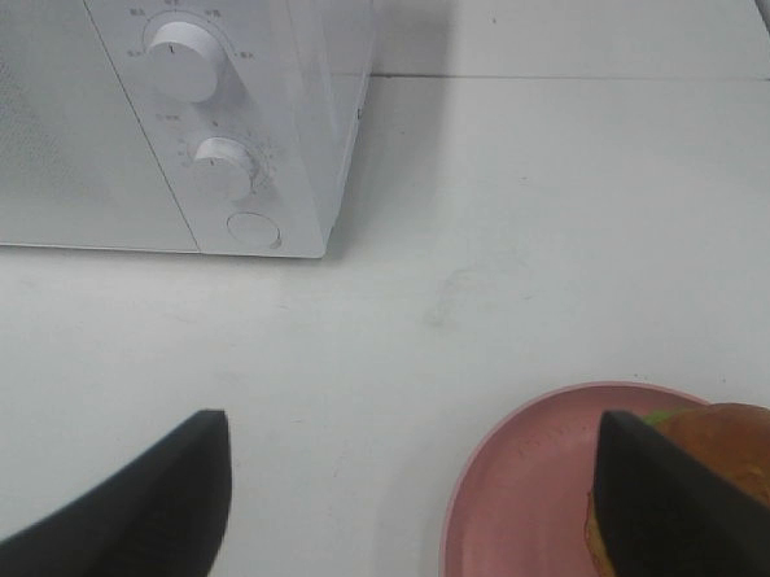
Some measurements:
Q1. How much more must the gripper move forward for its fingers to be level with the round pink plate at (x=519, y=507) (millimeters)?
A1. 195

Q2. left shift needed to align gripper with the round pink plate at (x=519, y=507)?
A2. Nope.

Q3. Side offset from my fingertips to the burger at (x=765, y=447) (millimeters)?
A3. right by 152

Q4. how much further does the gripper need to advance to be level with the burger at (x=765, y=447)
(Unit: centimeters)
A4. 13.2

